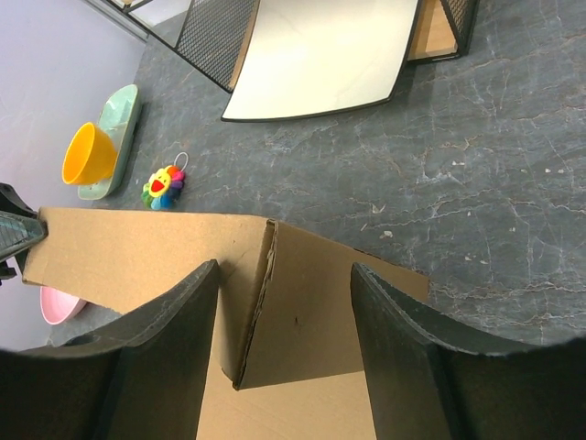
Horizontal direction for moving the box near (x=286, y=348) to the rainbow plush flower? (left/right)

Left.

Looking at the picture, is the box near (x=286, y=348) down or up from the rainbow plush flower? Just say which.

Down.

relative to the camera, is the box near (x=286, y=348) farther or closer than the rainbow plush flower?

Closer.

